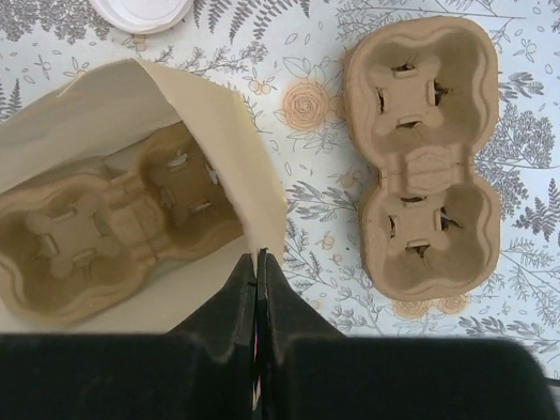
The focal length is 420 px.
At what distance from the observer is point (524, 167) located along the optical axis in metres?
0.39

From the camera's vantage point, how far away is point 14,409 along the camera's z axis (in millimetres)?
30

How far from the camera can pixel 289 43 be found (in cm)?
35.3

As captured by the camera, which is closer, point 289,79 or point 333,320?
point 289,79

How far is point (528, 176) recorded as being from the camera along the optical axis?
390 mm

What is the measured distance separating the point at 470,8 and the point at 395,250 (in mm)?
211

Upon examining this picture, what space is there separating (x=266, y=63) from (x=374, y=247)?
0.18 metres

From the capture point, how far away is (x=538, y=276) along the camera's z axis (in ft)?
1.38

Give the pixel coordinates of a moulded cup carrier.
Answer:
(102, 232)

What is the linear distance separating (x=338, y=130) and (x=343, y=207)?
7.2cm

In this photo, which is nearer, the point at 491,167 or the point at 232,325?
the point at 232,325

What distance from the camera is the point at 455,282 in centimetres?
34.7

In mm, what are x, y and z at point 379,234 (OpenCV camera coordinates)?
(79, 19, 336)

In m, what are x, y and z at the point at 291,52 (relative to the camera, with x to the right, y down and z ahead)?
(0.009, -0.133, 0.356)

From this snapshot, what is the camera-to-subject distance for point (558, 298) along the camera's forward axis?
427 mm

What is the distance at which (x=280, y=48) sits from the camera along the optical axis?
1.164 ft

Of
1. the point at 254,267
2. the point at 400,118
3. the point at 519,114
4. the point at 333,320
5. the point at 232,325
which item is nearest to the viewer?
the point at 232,325

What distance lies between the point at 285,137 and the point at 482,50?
0.16 m
